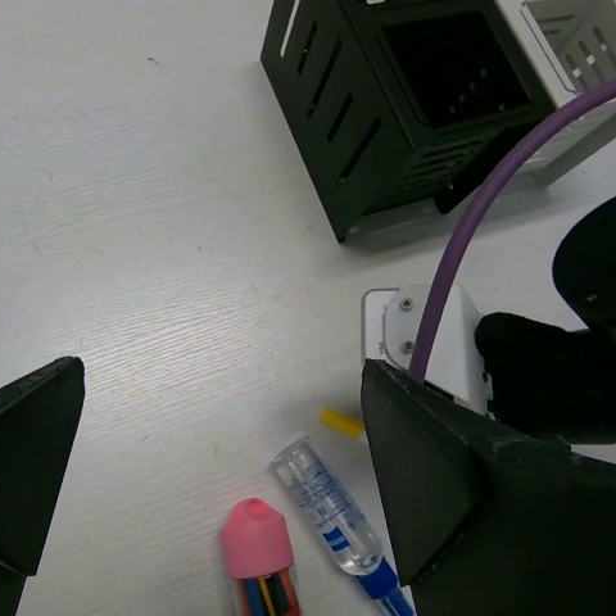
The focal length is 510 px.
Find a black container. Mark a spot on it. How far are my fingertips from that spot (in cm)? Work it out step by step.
Where the fingertips would meet: pixel (219, 369), depth ≈ 14.9 cm
Black container: pixel (406, 96), depth ≈ 29.4 cm
Forward = object depth − fingertip depth = 29.4 − 14.9 = 14.5 cm
Right of the fingertips ≈ 10.4 cm
Down from the fingertips ≈ -14.4 cm
Total distance = √(forward² + right² + down²) = √(14.5² + 10.4² + (-14.4)²) = 22.9 cm
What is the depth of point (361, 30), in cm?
30.5
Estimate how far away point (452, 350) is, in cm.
21.9
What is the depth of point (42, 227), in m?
0.375
